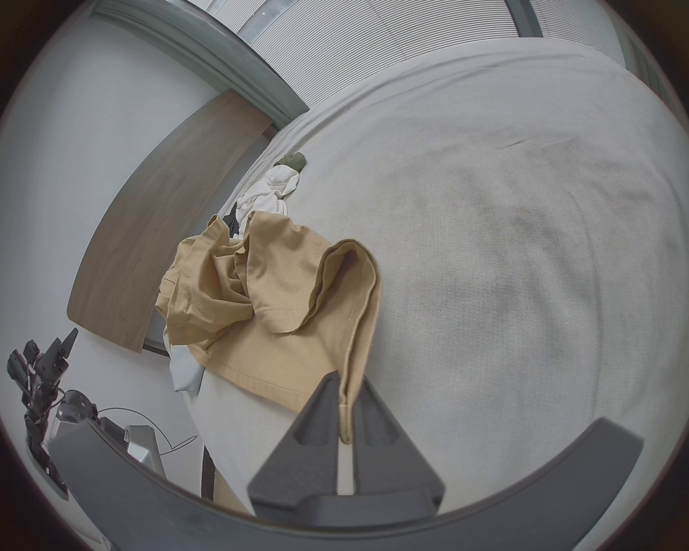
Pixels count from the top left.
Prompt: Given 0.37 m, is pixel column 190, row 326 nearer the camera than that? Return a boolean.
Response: True

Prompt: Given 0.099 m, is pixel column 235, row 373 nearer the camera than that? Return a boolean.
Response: False

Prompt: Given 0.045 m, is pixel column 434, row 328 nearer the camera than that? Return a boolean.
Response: False

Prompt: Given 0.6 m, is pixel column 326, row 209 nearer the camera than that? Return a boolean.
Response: True

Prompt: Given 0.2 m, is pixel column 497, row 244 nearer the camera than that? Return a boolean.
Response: True

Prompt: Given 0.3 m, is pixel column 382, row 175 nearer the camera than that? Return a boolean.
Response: True

